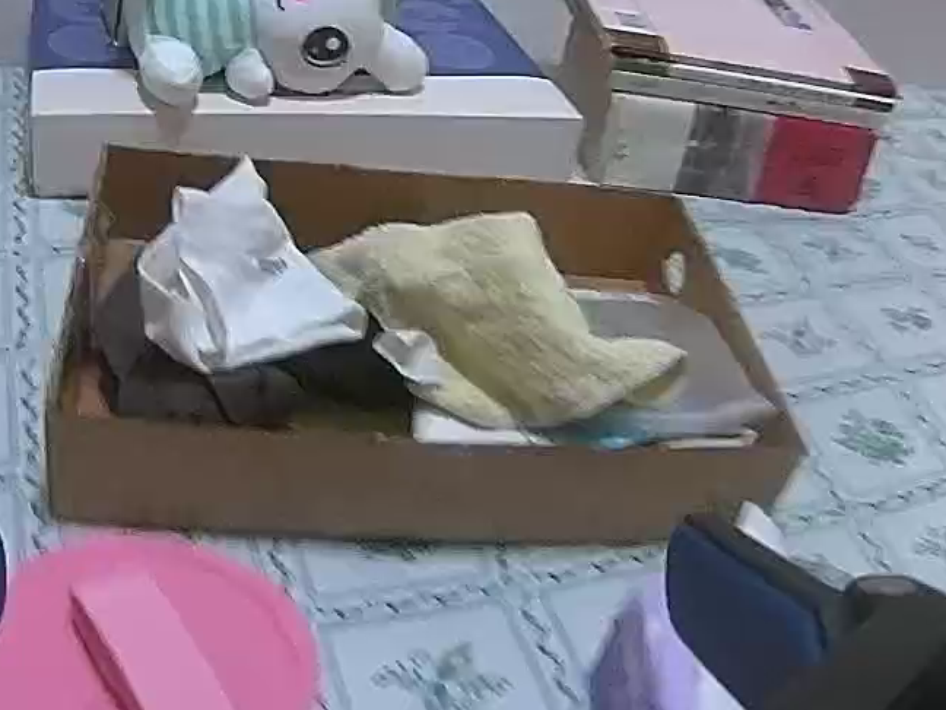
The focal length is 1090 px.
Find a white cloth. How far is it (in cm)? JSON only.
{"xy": [235, 282], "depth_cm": 49.6}
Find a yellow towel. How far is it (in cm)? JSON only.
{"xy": [497, 314], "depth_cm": 49.5}
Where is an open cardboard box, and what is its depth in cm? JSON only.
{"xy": [412, 487], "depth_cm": 44.8}
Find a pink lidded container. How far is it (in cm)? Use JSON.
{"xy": [142, 677], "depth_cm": 24.2}
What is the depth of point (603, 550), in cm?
48.4
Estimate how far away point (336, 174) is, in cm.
60.7
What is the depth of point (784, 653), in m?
0.104
